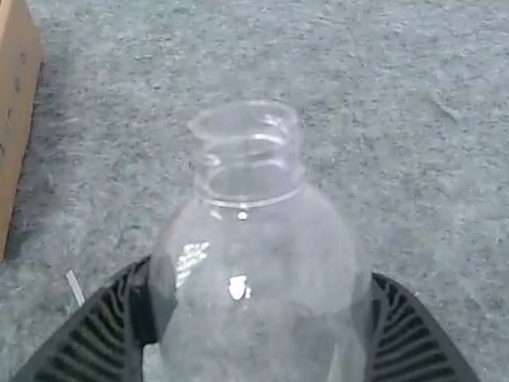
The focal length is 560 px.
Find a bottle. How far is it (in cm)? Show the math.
Position in the image: (259, 287)
Opposite edges: (150, 284), (370, 284)
Size in pixels = 370 − 150 = 220 px
Actual size ≈ 4.6 cm
Depth = focal length × actual size ÷ size in pixels = 560 × 4.6 ÷ 220 = 11.7 cm
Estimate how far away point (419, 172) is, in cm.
30.9
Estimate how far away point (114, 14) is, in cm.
40.5
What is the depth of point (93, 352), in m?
0.099
